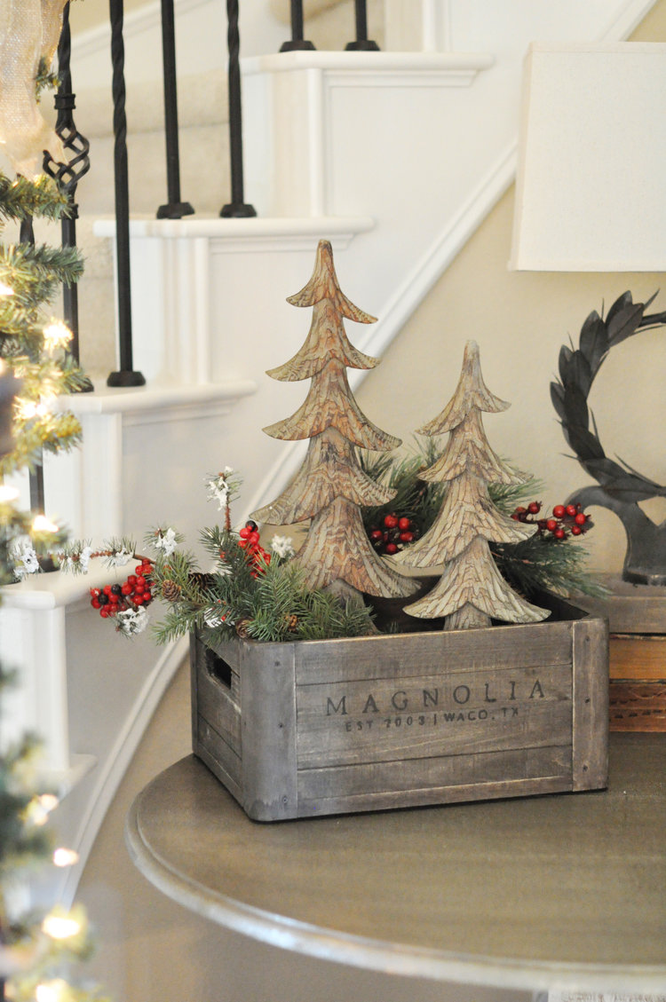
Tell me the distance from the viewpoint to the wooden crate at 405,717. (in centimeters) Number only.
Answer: 176
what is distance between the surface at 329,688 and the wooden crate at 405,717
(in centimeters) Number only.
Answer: 9
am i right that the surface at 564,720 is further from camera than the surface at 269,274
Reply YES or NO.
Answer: NO.
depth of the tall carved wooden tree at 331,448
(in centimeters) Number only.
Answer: 184
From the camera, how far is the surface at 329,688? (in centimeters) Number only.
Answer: 174
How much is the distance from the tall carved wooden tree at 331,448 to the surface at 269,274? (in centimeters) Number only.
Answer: 42
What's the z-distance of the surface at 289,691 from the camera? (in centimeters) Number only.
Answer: 173
